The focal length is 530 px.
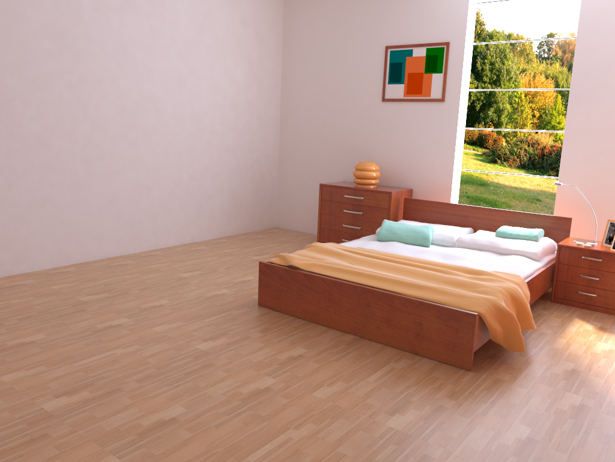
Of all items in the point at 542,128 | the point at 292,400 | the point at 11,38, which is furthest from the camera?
the point at 542,128

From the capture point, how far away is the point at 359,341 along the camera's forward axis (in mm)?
2948

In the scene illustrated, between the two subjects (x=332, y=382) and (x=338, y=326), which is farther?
(x=338, y=326)

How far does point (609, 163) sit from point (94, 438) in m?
3.99

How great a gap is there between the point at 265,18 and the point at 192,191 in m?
2.01

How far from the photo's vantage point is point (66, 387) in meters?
2.31

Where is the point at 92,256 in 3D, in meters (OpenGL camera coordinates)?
(-1.78, -0.21, -4.40)

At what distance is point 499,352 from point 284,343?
3.82ft

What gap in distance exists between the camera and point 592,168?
13.7 ft

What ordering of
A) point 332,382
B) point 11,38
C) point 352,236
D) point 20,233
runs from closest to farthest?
1. point 332,382
2. point 11,38
3. point 20,233
4. point 352,236

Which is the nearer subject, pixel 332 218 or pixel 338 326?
pixel 338 326

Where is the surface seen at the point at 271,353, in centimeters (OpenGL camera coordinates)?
(-19, -63, -275)

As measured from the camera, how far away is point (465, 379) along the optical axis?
2545 millimetres

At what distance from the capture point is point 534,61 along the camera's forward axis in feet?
20.4

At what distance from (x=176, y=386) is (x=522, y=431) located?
4.79 ft

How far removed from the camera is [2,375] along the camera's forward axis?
240cm

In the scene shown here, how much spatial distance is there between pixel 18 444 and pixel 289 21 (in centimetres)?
499

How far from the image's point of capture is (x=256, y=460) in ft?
6.10

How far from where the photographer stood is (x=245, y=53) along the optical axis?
5445mm

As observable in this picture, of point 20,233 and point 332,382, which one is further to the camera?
point 20,233

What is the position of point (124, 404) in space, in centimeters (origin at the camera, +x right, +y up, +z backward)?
(-75, -71, -219)

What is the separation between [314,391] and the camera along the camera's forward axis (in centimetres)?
237

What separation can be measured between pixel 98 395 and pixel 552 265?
3075 millimetres
